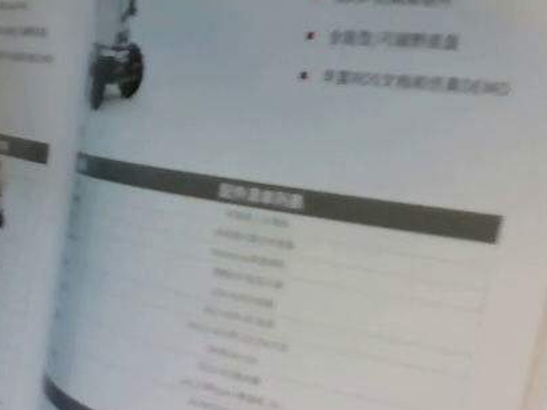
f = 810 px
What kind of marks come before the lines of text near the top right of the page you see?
Small red bullet points
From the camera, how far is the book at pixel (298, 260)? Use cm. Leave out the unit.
26.1
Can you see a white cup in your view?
No, there is no white cup in view.
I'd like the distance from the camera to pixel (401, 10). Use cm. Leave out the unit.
24.9
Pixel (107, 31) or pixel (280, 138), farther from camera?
pixel (107, 31)
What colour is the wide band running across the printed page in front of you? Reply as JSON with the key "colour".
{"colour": "dark grey"}
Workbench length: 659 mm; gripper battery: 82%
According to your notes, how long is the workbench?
659 mm
